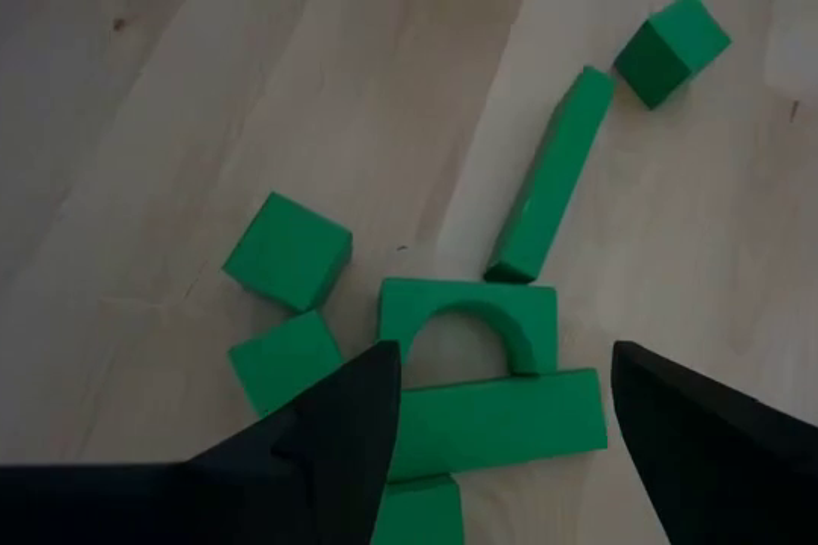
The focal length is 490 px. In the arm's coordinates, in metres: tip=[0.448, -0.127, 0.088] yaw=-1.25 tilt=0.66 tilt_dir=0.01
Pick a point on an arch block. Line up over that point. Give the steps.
Arch block: at (514, 309)
Where the gripper would land: (455, 381)
Gap right in the image ≈ 0.018 m
Gap up in the image ≈ 0.023 m
Image right, in the arm's axes = (cos(yaw), sin(yaw)) = (cos(-1.25), sin(-1.25)) = (0.315, -0.949)
Image up, in the arm's axes = (-sin(yaw), cos(yaw)) = (0.949, 0.315)
Move = gap right × image right + gap up × image up = 0.018 × (0.315, -0.949) + 0.023 × (0.949, 0.315) = (0.027, -0.010) m
Goal = tip + move = (0.448, -0.127) + (0.027, -0.010) = (0.475, -0.137) m
Distance to move = √(0.027² + (-0.010)²) = 0.029 m
Lined up already (within 0.02 m)? 0.029 ≥ 0.02, so no
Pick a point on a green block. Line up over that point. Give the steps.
Green block: at (527, 235)
Where the gripper would land: (455, 381)
Gap right in the image ≈ 0.027 m
Gap up in the image ≈ 0.053 m
Image right, in the arm's axes = (cos(yaw), sin(yaw)) = (cos(-1.25), sin(-1.25)) = (0.315, -0.949)
Image up, in the arm's axes = (-sin(yaw), cos(yaw)) = (0.949, 0.315)
Move = gap right × image right + gap up × image up = 0.027 × (0.315, -0.949) + 0.053 × (0.949, 0.315) = (0.059, -0.009) m
Goal = tip + move = (0.448, -0.127) + (0.059, -0.009) = (0.507, -0.136) m
Distance to move = √(0.059² + (-0.009)²) = 0.060 m
Lined up already (within 0.02 m)? 0.060 ≥ 0.02, so no
